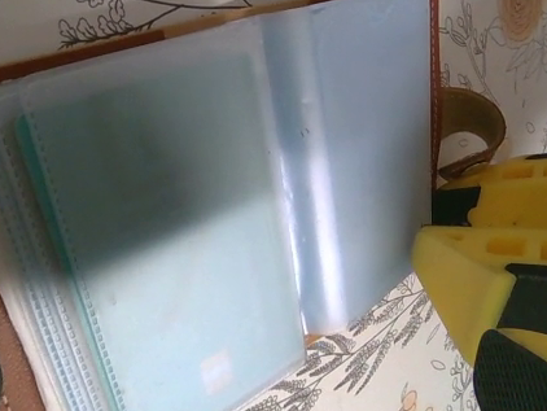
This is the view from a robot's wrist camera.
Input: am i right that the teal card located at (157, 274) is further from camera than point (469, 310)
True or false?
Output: False
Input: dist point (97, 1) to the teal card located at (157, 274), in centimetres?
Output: I'd say 6.0 cm.
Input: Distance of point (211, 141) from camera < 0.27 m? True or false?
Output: True
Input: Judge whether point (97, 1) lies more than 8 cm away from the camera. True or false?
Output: True
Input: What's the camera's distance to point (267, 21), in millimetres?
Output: Maybe 118 mm.
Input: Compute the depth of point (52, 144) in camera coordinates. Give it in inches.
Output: The depth is 3.6 in.
